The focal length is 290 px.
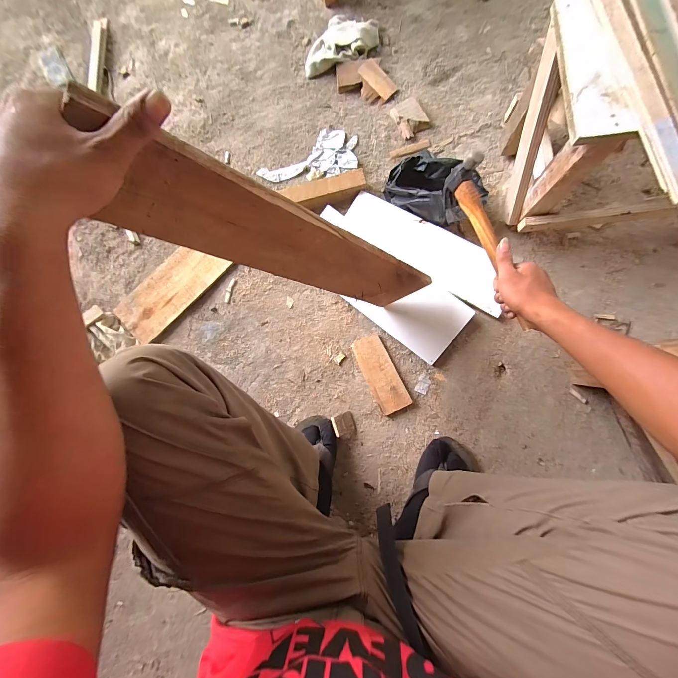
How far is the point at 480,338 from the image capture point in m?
0.631

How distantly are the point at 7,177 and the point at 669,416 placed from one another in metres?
0.528

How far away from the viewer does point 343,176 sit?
2.247 feet

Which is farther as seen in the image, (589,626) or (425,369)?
(425,369)

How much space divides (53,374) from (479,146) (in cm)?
88.2

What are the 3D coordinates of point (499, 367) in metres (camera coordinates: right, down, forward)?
(0.342, 0.061, 0.625)

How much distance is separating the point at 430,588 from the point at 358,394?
35.8 centimetres

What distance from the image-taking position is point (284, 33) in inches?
31.28

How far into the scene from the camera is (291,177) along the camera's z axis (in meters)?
0.744

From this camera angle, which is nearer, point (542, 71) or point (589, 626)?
point (589, 626)

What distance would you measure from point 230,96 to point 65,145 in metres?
0.801

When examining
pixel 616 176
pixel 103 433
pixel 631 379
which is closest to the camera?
pixel 103 433

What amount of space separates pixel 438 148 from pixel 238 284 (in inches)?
23.22

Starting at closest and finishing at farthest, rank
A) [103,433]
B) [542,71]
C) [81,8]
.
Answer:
[103,433]
[542,71]
[81,8]

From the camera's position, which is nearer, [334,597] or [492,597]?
[492,597]

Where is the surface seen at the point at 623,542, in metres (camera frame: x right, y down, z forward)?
(0.236, 0.168, 0.242)

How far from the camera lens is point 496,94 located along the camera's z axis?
2.326 feet

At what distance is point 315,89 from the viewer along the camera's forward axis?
752 millimetres

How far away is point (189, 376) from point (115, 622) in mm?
694

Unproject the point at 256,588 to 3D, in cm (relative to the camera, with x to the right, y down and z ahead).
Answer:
(-9.6, 28.8, 33.7)

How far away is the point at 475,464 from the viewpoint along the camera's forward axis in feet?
1.927

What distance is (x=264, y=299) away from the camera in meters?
0.698

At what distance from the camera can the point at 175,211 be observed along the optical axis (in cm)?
29.6
